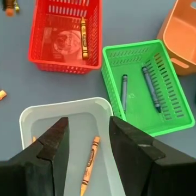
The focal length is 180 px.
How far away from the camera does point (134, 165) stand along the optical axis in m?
0.07

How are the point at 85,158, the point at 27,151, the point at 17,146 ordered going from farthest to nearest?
the point at 85,158, the point at 17,146, the point at 27,151

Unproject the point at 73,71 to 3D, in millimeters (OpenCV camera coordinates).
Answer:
(-43, -46, 302)

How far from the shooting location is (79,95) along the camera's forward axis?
315 mm

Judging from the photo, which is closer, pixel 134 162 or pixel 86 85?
pixel 134 162

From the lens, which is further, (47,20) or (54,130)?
(47,20)

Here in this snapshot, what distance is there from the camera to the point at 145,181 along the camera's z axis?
0.221ft

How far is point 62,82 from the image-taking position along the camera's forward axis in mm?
312

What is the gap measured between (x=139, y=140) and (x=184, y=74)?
0.34m

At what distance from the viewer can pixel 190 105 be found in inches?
14.53

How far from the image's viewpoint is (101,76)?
1.102ft

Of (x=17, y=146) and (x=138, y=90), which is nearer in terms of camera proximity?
(x=17, y=146)

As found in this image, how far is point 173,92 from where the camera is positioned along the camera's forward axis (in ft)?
1.03

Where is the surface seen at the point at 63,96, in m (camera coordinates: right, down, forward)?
(-0.061, -0.002, 0.306)

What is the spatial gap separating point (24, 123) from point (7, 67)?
0.13 m

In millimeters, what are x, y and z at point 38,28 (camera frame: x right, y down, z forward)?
(-102, -121, 294)

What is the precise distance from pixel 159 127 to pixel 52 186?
0.29m

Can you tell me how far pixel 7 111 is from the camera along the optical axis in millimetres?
272

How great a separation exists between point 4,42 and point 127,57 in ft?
0.74

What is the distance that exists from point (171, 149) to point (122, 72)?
0.29m

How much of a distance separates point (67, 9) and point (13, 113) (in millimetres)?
224

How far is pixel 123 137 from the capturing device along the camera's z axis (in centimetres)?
8.5

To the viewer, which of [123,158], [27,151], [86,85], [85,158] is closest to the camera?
[27,151]
